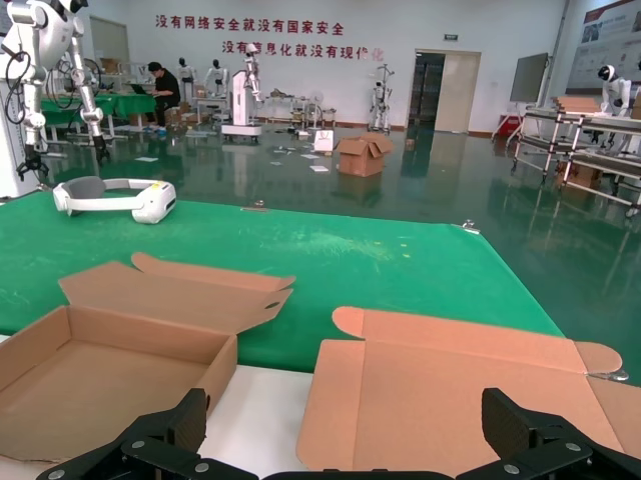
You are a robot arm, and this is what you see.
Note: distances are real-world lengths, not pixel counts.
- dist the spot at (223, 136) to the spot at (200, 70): 1.26 metres
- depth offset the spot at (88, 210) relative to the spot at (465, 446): 0.53 metres
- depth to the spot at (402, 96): 6.49 metres
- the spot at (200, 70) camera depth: 6.72 metres
